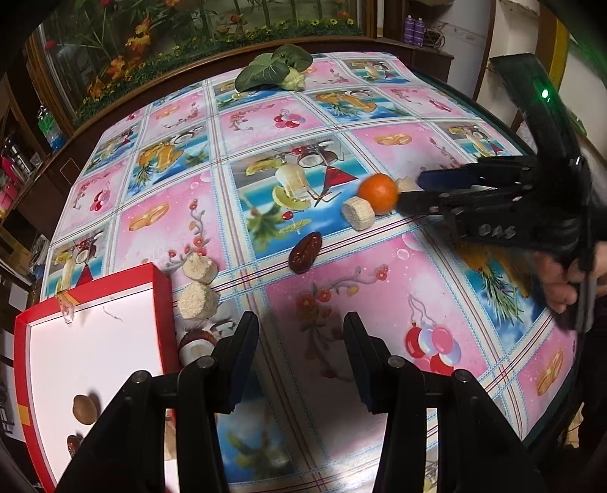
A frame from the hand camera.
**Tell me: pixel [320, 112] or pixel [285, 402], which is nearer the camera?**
pixel [285, 402]

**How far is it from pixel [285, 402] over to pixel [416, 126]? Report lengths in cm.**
approximately 33.9 cm

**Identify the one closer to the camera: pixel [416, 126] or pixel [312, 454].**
pixel [312, 454]

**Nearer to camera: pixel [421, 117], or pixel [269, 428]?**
pixel [269, 428]

